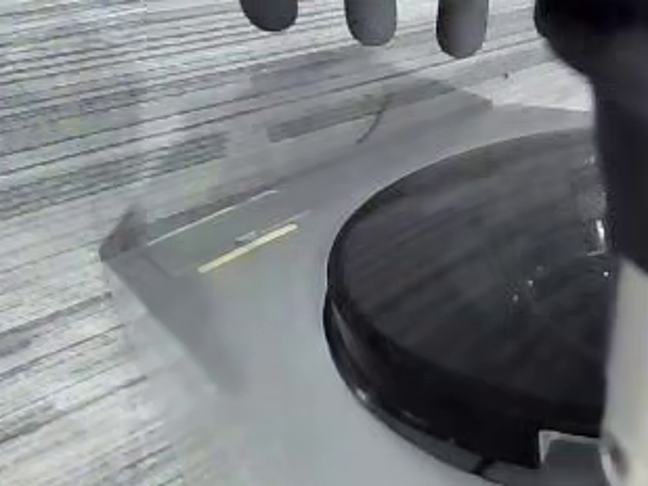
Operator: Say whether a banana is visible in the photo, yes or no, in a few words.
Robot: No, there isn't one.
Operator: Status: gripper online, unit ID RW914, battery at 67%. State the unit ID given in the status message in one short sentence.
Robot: The unit ID is RW914.
Operator: distance from camera to the spot near (437,296)?
Robot: The spot near (437,296) has a depth from the camera of 0.369 m.
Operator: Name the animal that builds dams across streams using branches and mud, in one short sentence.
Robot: Beavers build dams from branches and mud.
Operator: Is the point at (9,388) nearer to the point the photo was taken from than the point at (472,218)? Answer yes or no.
Robot: No.
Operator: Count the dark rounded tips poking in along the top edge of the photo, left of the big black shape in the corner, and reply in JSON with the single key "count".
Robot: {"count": 3}
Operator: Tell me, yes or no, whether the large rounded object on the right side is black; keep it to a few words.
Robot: Yes, it is black.
